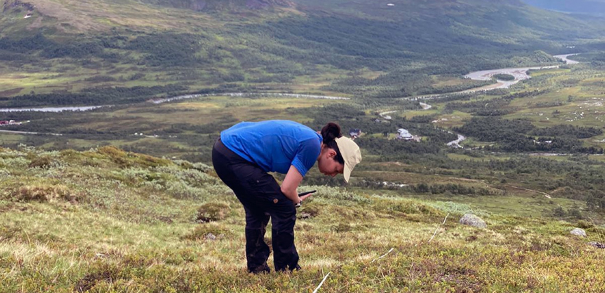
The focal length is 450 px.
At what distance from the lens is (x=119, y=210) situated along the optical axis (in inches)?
741

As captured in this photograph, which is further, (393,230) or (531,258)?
(393,230)

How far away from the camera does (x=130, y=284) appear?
7.34 metres

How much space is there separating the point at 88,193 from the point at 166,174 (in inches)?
441

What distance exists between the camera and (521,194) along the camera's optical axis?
54.9 meters

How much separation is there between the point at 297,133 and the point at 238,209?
1642 cm

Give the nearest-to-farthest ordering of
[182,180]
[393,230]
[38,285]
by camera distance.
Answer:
[38,285] < [393,230] < [182,180]

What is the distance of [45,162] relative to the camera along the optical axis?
27328mm

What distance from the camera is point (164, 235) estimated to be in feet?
52.0

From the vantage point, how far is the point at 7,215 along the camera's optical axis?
46.3ft

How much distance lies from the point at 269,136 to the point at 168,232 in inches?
395

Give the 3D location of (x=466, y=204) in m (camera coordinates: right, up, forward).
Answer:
(14.84, -5.27, 41.09)

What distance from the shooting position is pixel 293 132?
7.70 m

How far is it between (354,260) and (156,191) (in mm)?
18924

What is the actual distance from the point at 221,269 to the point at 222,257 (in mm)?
2921

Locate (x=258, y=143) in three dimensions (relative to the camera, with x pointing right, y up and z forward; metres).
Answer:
(-0.75, 0.05, 7.80)

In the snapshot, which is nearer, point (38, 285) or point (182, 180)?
point (38, 285)

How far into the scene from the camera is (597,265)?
30.3ft

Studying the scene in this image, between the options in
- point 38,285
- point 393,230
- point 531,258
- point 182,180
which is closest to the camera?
point 38,285

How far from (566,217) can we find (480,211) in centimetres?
952

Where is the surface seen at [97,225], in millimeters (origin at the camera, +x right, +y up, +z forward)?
(-6897, -2660, 15328)

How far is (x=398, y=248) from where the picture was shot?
11.6 m
